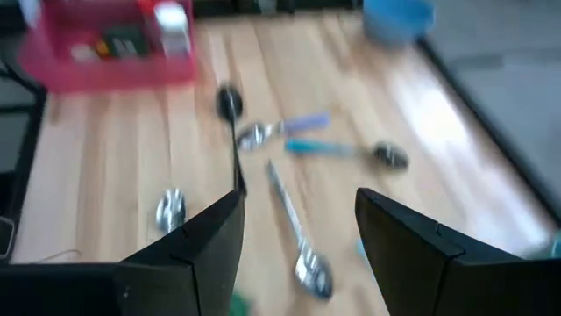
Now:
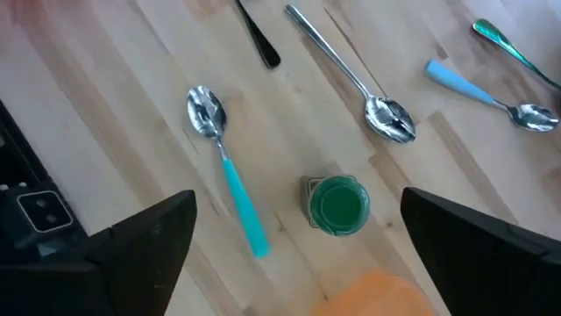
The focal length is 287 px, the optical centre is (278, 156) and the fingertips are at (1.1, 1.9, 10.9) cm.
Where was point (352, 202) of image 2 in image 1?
out of view
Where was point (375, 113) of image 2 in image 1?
[304, 262]
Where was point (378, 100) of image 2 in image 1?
[309, 253]
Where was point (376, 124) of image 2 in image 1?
[301, 273]
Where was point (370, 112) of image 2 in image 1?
[300, 262]
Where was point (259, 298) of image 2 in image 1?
out of view
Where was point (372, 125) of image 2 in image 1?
[298, 275]
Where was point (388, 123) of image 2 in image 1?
[310, 272]
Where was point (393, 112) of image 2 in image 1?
[317, 264]
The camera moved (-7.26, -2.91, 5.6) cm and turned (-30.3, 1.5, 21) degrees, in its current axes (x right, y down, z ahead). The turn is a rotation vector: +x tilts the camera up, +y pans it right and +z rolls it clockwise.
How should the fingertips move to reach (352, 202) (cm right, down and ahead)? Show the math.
Same point in image 1: out of view, so can't triangulate
Depth by eye ≈ 21.0 cm
Right of the camera = (x - centre x) * depth / focal length = (352 - 278) * 21.0 / 287 = 5.4 cm
Down from the camera = (y - centre y) * depth / focal length = (202 - 156) * 21.0 / 287 = 3.4 cm
Offset = (right, down, depth) - fingertips = (5.4, 3.4, 21.0) - (1.1, 1.9, 10.9) = (4.3, 1.5, 10.1) cm
Between the fingers? no
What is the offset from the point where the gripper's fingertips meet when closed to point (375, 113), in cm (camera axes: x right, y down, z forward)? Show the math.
Same point in image 1: (304, 262)
Lens distortion: small
With the camera's turn undone = (304, 262) rotated by (30.3, -1.5, -21) degrees = (303, 94)
Shift in x = 303 - 375 = -72 px
Pixels from centre = 303 - 278 = 25 px
Depth = (focal length * move right - pixels from centre * move ahead) / shift = (287 * (-7.26) - 25 * 5.6) / (-72) = (-2083.62 - 140) / (-72) = -2223.62 / (-72) = 30.9 cm
Right of the camera = (x - centre x) * depth / focal length = (375 - 278) * 30.9 / 287 = 10.4 cm
Down from the camera = (y - centre y) * depth / focal length = (113 - 156) * 30.9 / 287 = -4.6 cm
Offset = (right, down, depth) - fingertips = (10.4, -4.6, 30.9) - (1.1, 1.9, 10.9) = (9.3, -6.5, 20.0) cm
Between the fingers? no
